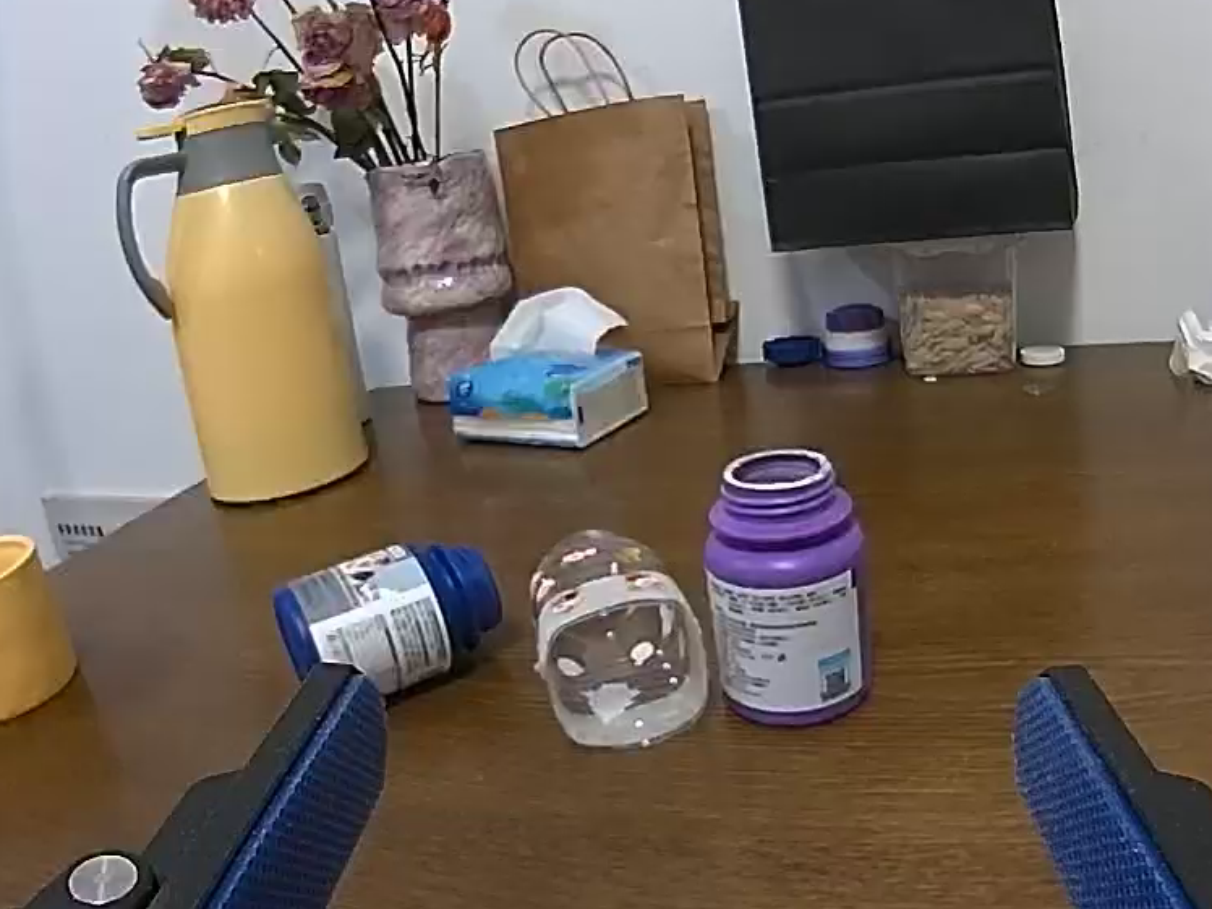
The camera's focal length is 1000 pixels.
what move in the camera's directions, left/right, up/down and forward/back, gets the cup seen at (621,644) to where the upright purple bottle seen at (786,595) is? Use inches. 2.4 to the right, 0.7 up, 0.1 back
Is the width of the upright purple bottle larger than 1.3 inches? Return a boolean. True
